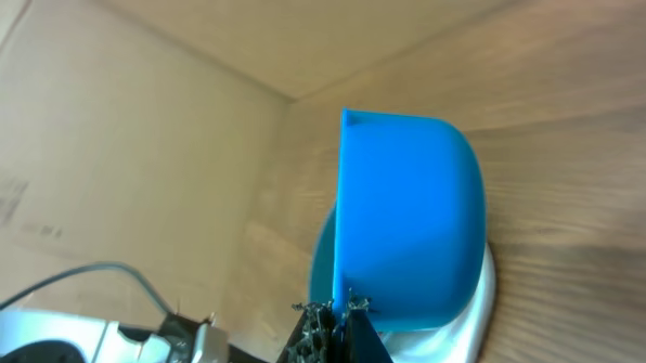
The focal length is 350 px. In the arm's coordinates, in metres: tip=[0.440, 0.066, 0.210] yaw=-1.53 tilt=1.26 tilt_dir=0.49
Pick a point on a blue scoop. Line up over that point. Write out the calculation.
Blue scoop: at (410, 221)
Where the gripper would land: (386, 331)
Gap right in the picture ~ 0.020 m
Gap up in the picture ~ 0.025 m
Picture right, in the arm's axes = (cos(yaw), sin(yaw)) = (cos(-1.53), sin(-1.53)) = (0.041, -0.999)
Picture up, in the arm's axes = (-sin(yaw), cos(yaw)) = (0.999, 0.041)
Move = gap right * picture right + gap up * picture up = 0.020 * (0.041, -0.999) + 0.025 * (0.999, 0.041) = (0.026, -0.019) m
Target = tip + move = (0.440, 0.066) + (0.026, -0.019) = (0.466, 0.047) m
Distance to move = sqrt(0.026**2 + (-0.019)**2) = 0.032 m
Lined up already (within 0.02 m)? 0.032 >= 0.02, so no
